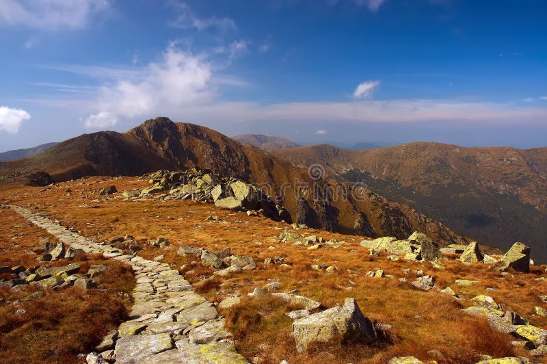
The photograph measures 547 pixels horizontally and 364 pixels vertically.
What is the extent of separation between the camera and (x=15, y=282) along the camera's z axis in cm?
1495

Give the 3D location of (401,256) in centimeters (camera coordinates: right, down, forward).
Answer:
(1269, 735, 2642)

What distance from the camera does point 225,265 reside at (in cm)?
2050

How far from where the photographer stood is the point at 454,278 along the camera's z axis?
64.8 ft

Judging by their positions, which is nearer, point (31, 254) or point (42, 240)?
point (31, 254)

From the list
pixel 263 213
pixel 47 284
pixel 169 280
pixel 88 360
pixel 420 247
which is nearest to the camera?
pixel 88 360

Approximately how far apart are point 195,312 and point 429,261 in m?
21.7

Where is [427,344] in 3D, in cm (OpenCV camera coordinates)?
(553, 582, 956)

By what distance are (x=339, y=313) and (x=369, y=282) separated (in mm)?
8410

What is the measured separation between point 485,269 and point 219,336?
74.8ft

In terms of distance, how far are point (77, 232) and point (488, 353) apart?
127 ft

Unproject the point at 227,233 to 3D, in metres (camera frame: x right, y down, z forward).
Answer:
(-6.01, 6.72, 34.75)

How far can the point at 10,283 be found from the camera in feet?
48.0

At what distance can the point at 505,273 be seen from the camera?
21391mm

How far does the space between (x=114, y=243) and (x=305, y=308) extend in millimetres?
23244

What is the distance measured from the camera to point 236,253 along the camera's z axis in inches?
958

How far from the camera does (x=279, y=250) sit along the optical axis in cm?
2616

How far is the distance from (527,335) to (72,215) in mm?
52980

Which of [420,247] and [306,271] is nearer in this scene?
[306,271]

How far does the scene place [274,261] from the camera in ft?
72.0

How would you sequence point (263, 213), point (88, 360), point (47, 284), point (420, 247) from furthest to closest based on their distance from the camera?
point (263, 213) > point (420, 247) > point (47, 284) > point (88, 360)

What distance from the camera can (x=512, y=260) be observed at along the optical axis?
73.0ft

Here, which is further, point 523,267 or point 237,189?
point 237,189
